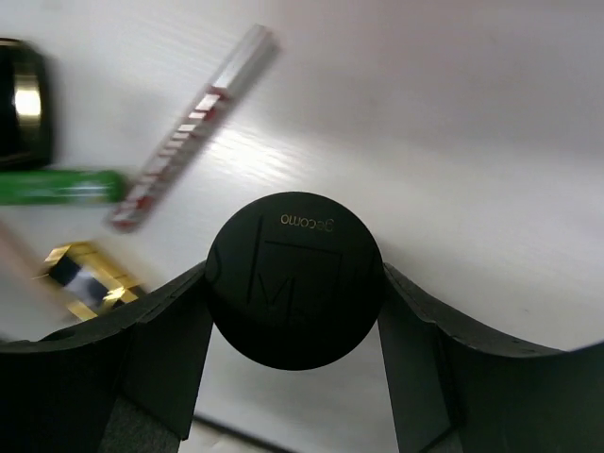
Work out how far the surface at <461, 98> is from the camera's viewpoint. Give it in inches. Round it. 8in
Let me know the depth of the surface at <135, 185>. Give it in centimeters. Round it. 20cm
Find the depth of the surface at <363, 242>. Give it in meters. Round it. 0.12m
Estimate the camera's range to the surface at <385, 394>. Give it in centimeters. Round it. 20cm
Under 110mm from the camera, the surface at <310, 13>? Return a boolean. false
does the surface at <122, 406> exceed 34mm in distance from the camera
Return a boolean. true
